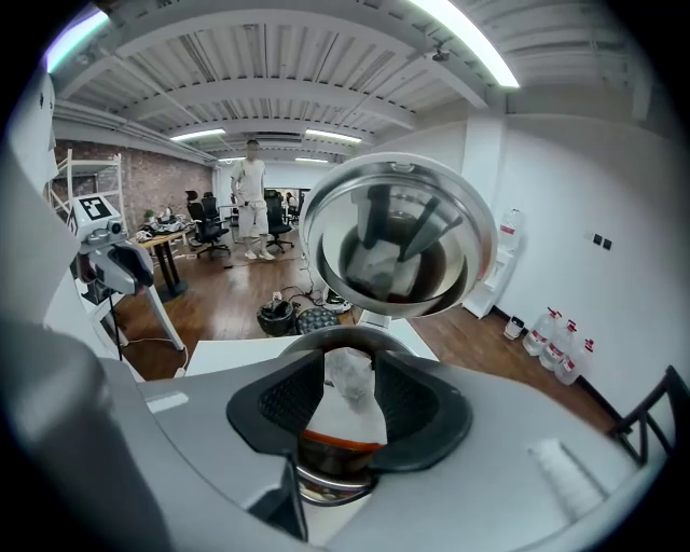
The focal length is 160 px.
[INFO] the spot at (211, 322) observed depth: 4.2 ft
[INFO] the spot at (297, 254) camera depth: 9.7 ft
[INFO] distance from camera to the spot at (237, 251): 9.3 ft
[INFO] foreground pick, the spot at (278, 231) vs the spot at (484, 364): the spot at (484, 364)
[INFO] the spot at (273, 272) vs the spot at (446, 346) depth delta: 3.2 ft
